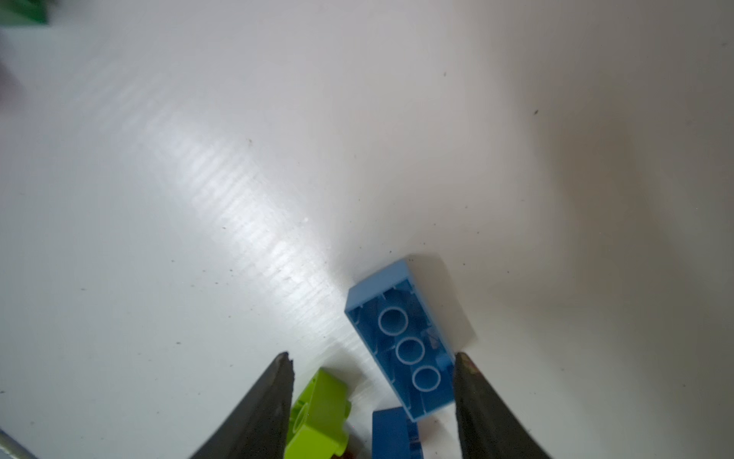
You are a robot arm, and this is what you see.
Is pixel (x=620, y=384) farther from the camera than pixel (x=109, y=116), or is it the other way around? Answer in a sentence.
I think pixel (x=620, y=384).

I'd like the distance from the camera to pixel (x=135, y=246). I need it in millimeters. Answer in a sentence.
It's about 122 mm away.

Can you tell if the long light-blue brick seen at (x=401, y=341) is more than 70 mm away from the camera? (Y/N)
Y

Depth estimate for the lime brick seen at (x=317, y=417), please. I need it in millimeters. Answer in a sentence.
It's 120 mm away.

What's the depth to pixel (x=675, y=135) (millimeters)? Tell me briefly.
Approximately 120 mm.

